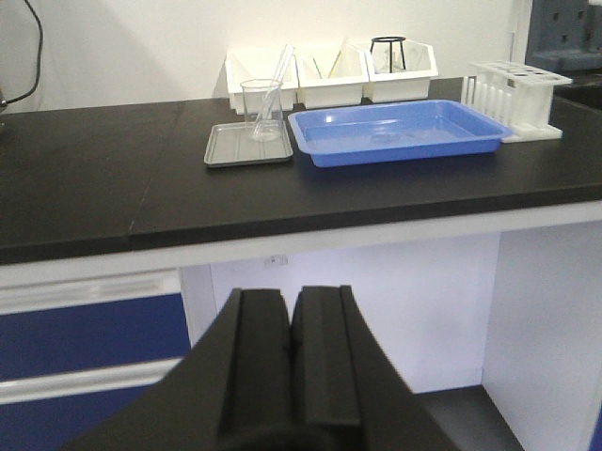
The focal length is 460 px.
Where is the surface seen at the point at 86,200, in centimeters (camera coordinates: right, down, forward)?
(-28.5, -0.9, 64.8)

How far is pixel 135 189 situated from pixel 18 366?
283 mm

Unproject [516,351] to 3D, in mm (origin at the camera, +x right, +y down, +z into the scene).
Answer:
(512, 328, 1056)

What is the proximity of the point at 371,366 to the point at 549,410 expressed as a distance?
42.59 inches

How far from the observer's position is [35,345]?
0.615 m

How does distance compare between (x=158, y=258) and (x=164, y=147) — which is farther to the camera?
(x=164, y=147)

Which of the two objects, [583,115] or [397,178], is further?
[583,115]

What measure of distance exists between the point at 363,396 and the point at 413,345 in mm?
1172

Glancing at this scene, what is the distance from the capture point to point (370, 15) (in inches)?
47.12

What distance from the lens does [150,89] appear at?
3.964ft

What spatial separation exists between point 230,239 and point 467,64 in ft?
3.288

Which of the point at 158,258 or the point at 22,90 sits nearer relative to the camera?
the point at 158,258

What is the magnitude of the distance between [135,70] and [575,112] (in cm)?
99.8

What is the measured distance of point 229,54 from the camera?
114.7cm

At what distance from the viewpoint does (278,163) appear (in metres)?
0.742

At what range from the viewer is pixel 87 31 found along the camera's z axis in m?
1.134

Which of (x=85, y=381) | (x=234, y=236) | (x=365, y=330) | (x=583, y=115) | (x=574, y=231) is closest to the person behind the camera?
(x=365, y=330)

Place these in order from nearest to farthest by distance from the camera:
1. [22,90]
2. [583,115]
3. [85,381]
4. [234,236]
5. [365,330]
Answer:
[365,330]
[234,236]
[85,381]
[583,115]
[22,90]

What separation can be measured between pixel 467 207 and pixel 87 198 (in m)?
0.514

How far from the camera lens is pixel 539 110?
775 millimetres

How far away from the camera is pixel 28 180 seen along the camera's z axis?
73.1 centimetres

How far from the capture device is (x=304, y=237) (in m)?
0.578

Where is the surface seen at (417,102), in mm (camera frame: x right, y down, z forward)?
(250, -206, 915)
